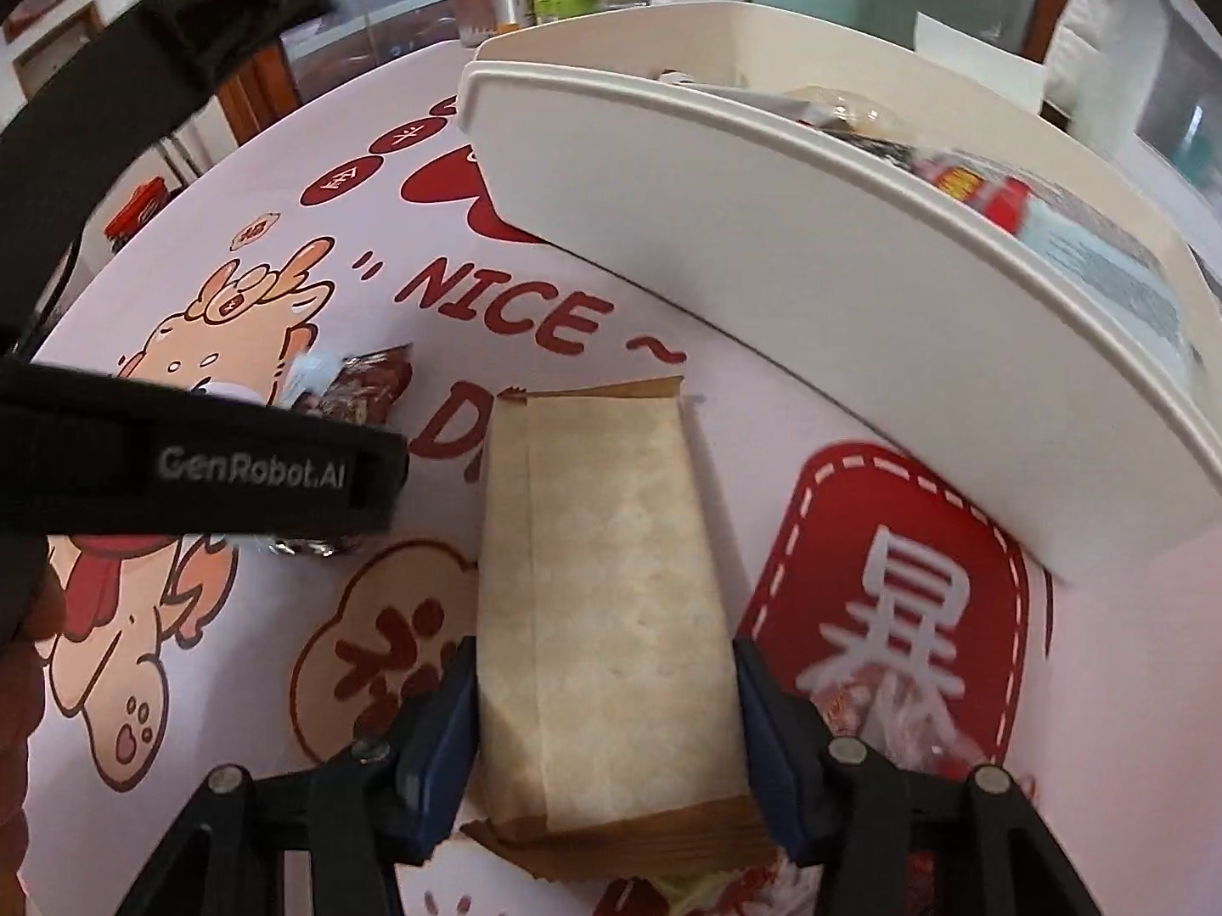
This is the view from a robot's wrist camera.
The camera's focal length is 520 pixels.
**Question:** open gripper how much for the tan rectangular snack packet (millimetres)? Just the number.
**Answer:** 53

**Question:** What's nearer the camera in this picture, the tan rectangular snack packet or the long white plastic bin?
**Answer:** tan rectangular snack packet

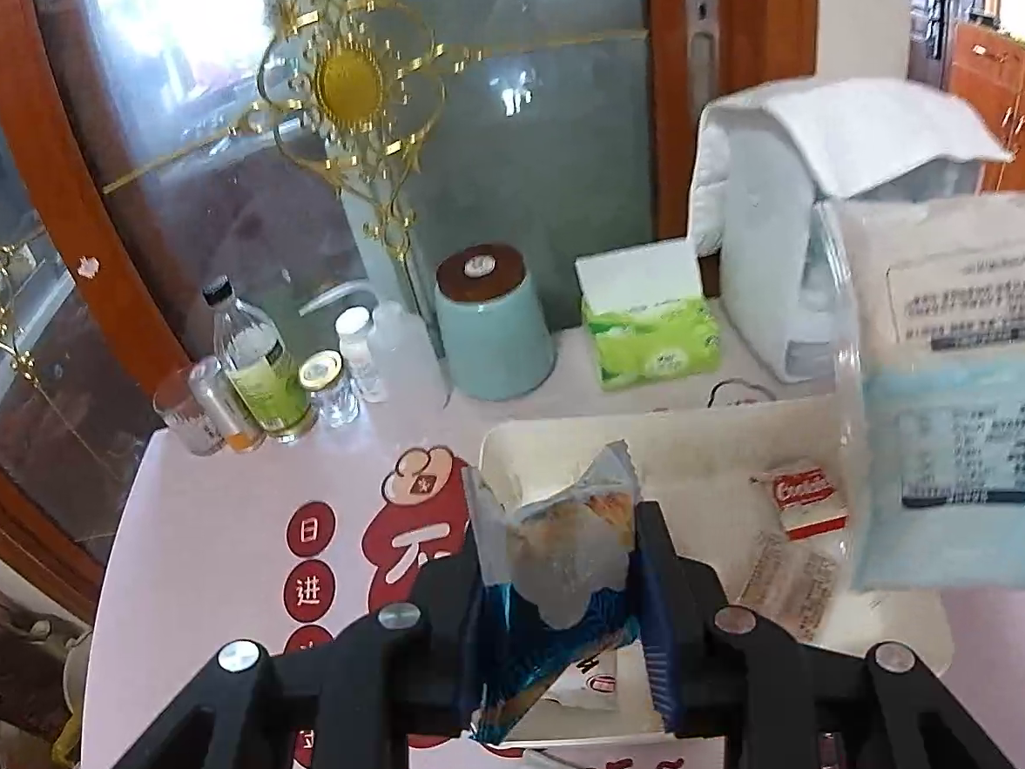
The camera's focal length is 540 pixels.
**Question:** open gripper how much for the teal canister (millimetres)? Just the number.
**Answer:** 99

**Question:** What's nearer the camera in this picture, the white appliance or the green tissue box?
**Answer:** white appliance

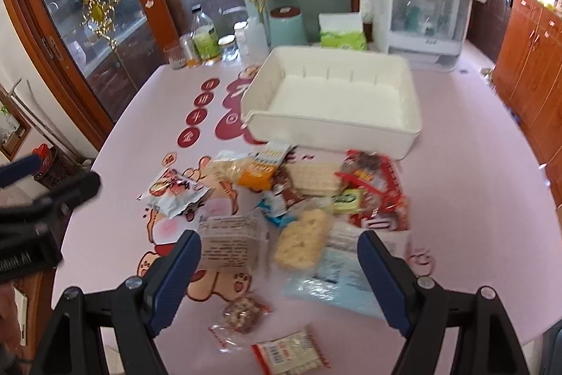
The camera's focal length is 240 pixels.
**Question:** open gripper how much for the rice-cracker pack at column 302, row 244 (millimetres)? Just the number.
**Answer:** 61

**Question:** What's nearer the camera in this picture, the rice-cracker pack at column 302, row 244 or the white bin?
**Answer:** rice-cracker pack

